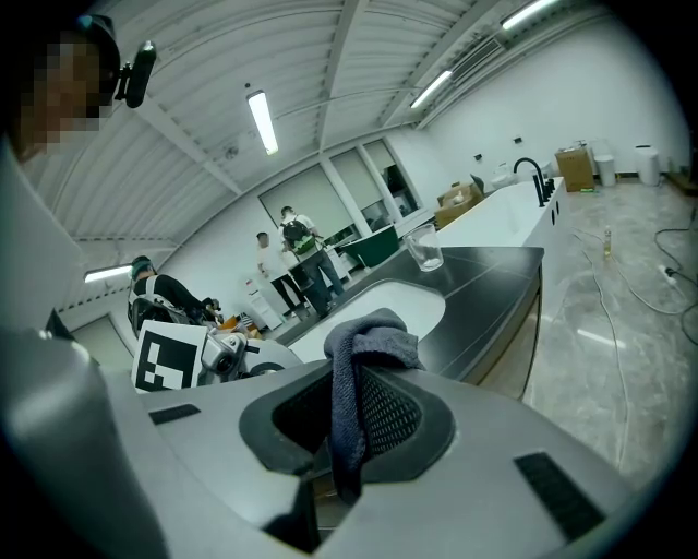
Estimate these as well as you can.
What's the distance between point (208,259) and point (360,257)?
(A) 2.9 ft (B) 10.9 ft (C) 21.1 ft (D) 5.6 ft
B
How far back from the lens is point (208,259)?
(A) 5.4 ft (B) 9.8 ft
B
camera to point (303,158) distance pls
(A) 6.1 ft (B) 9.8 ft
B
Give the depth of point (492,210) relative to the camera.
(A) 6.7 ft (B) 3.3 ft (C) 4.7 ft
B
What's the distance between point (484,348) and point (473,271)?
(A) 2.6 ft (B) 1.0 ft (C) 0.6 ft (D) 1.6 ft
C
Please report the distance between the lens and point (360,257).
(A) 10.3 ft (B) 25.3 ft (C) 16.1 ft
A
